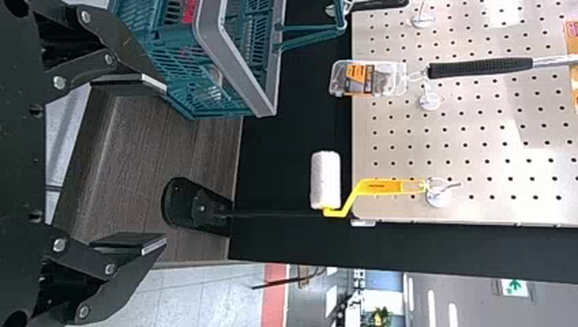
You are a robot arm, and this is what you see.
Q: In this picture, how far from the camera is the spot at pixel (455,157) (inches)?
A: 19
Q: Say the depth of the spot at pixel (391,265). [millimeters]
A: 522
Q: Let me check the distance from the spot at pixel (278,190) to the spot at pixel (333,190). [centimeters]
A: 23
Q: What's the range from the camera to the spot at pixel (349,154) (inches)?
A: 23
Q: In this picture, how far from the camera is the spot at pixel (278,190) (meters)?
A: 0.63
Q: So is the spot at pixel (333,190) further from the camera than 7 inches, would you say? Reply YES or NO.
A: YES
